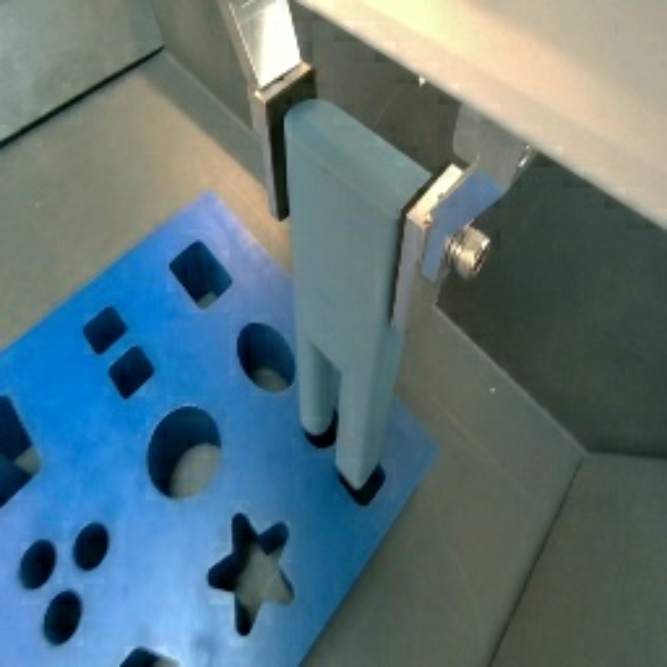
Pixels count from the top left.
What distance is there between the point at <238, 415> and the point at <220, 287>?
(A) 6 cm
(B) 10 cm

(B)

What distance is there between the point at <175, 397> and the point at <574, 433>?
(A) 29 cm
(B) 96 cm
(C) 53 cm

(A)

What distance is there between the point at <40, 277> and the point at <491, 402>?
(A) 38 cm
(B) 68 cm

(A)

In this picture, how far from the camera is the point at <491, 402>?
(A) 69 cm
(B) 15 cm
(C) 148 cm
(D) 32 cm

(D)

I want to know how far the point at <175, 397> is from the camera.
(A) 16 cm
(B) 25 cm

(B)

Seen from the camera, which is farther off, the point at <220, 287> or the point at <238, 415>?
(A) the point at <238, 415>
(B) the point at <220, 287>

(B)

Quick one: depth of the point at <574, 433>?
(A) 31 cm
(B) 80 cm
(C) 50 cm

(A)

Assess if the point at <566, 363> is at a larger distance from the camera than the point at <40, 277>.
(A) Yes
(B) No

(B)

